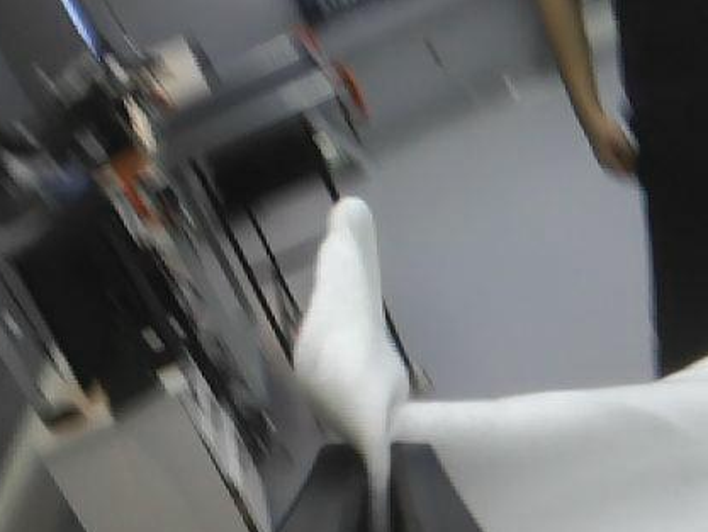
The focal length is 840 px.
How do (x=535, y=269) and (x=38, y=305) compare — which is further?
(x=535, y=269)

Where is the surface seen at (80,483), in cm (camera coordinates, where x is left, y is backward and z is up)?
(76.4, -237.4, -61.0)

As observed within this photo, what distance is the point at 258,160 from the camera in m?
2.906

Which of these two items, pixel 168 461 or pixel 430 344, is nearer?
pixel 168 461

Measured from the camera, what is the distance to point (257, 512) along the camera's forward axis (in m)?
2.631

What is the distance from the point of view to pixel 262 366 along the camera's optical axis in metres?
3.678

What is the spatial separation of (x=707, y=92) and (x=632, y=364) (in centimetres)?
140.5

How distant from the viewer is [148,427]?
2.374 metres

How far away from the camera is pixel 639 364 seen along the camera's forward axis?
254.8 centimetres

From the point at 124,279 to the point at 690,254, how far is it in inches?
57.88

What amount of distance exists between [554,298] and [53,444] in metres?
1.767

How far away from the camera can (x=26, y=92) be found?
375.3cm

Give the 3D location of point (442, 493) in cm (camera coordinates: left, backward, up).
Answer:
(-1.0, -9.9, -2.7)

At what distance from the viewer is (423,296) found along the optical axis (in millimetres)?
3483

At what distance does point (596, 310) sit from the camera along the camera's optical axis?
9.498 feet

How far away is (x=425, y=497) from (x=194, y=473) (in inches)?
97.00

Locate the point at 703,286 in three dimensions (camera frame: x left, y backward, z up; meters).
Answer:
(-0.644, -1.538, -0.038)

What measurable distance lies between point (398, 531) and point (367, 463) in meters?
0.013

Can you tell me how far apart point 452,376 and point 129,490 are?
3.682ft

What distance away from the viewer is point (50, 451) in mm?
2327

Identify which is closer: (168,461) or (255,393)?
(168,461)
